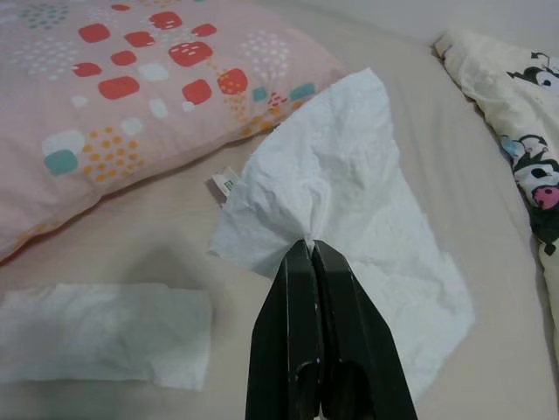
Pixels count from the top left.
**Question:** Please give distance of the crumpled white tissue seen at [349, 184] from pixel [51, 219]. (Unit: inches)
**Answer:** 12.5 inches

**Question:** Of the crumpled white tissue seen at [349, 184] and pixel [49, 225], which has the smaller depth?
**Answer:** the crumpled white tissue seen at [349, 184]

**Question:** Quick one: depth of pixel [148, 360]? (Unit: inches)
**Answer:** 12.8 inches

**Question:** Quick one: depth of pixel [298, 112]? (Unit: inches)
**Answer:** 4.8 inches

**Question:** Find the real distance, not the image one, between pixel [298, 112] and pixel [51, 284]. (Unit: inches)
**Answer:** 13.5 inches

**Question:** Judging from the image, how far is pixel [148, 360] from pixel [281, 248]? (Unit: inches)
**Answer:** 10.9 inches

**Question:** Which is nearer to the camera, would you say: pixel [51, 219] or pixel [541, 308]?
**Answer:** pixel [51, 219]

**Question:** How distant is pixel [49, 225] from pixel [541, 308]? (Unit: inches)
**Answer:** 23.7 inches

